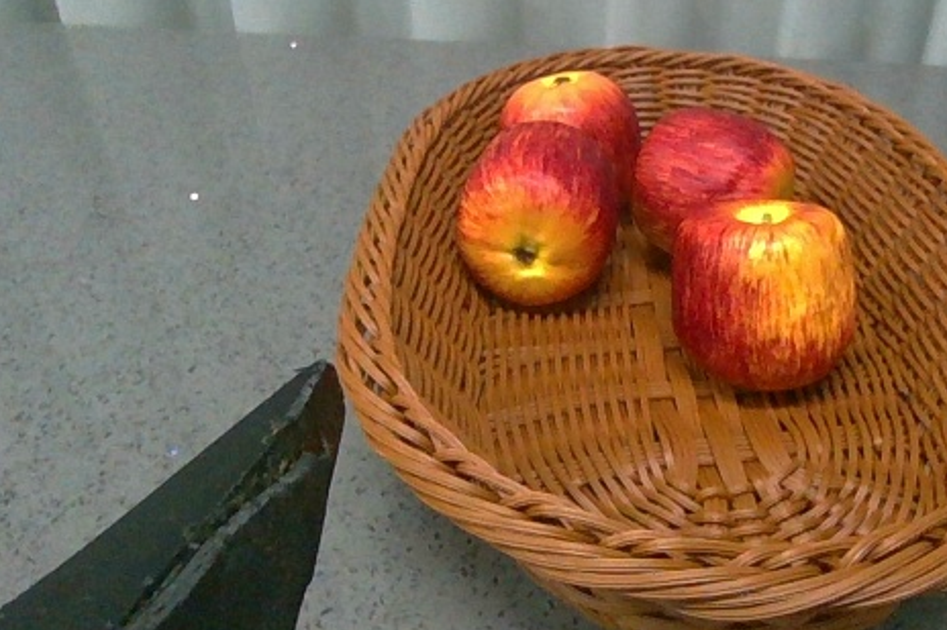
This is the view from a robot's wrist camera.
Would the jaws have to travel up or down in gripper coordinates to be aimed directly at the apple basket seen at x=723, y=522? down
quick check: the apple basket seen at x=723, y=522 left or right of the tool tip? right
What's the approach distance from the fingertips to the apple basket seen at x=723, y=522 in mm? 90 millimeters
